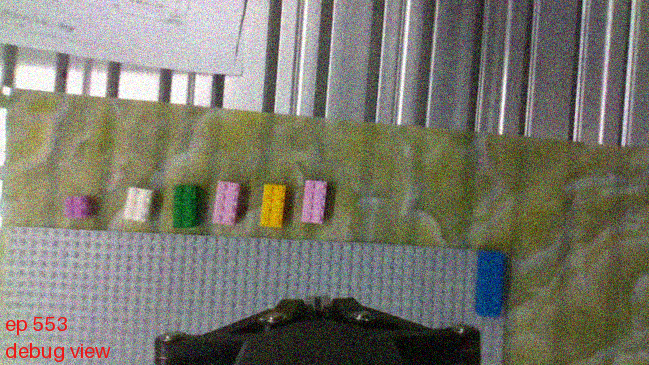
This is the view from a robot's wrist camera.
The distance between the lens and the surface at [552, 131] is thirty-six centimetres.
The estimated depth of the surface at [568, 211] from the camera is thirty-six centimetres.
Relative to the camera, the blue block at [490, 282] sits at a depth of thirty-four centimetres.
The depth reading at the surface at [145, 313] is thirty-five centimetres.
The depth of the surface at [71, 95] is thirty-five centimetres.
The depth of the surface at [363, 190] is thirty-six centimetres.
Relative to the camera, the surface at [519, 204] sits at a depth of thirty-six centimetres.
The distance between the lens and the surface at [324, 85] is thirty-six centimetres.
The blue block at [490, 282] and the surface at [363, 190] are twelve centimetres apart.
